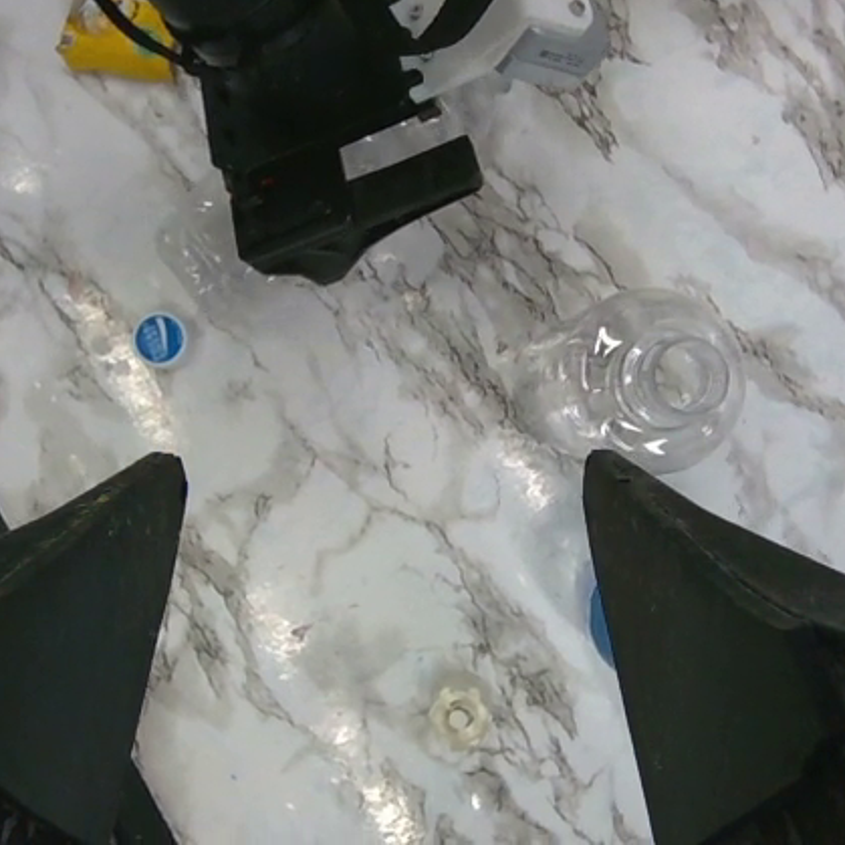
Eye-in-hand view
Prompt: Which would survive longer if the image were gradually cropped from the left: the pale cap seen at [458, 712] or the blue-and-white cap seen at [160, 337]?
Response: the pale cap

Prompt: If the pale cap seen at [458, 712] were pushed sideways until it fit snugly against the blue-and-white cap seen at [160, 337], which way would it travel in the photo, left or right?
Response: left

